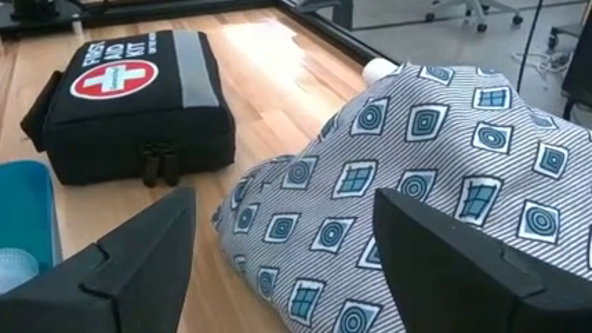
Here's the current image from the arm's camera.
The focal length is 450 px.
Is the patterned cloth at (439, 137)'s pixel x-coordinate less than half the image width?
No
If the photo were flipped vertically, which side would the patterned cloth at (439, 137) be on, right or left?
Right
